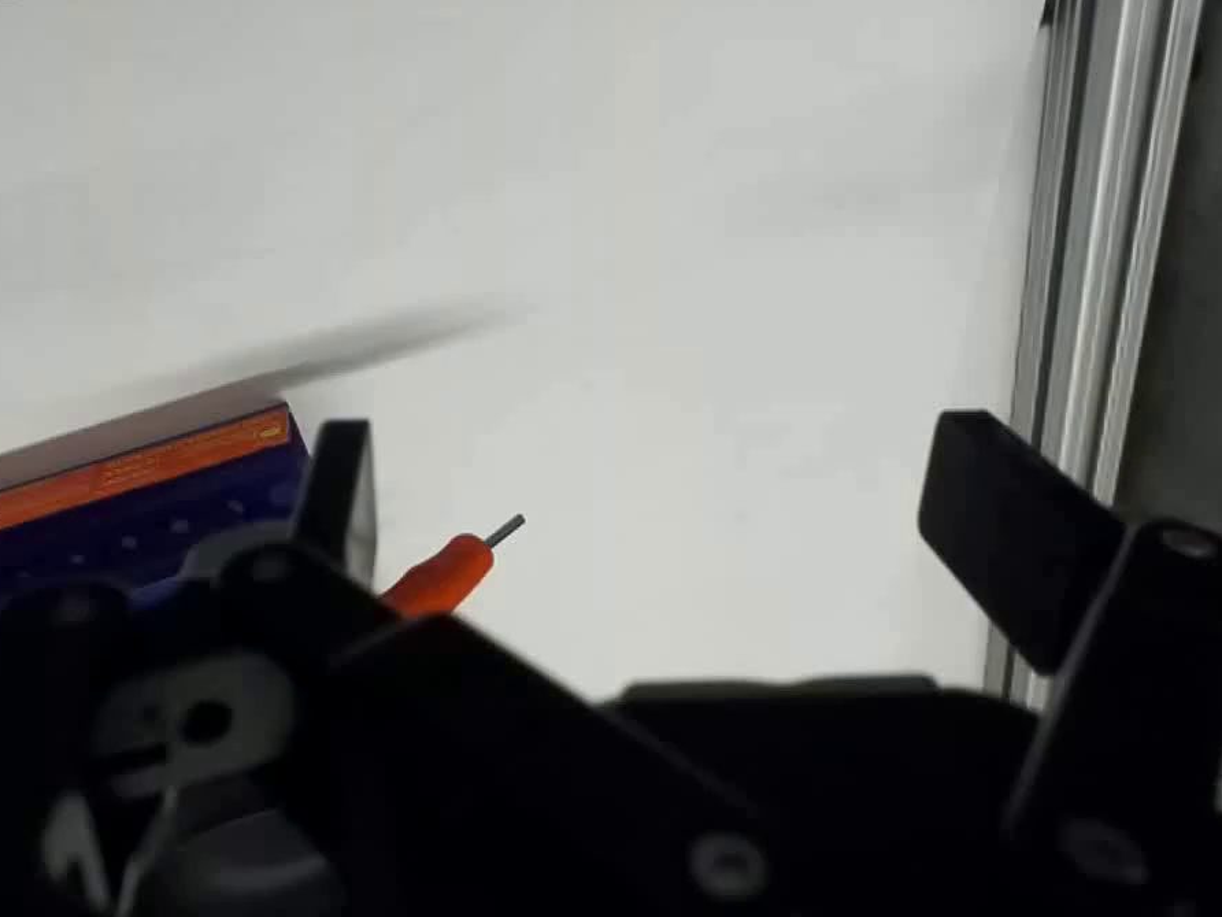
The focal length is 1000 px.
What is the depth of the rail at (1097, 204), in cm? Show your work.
Actual size: about 6.7 cm
Opposite edges: (1034, 193), (1163, 216)
Apparent size = sqrt((1163 - 1034)^2 + (216 - 193)^2) = 131 px
Distance from the camera = focal length * actual size / apparent size = 1000 * 6.7 / 131 = 51.1 cm
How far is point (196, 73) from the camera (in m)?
0.395
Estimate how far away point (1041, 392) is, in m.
0.611
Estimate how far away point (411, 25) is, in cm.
41.0
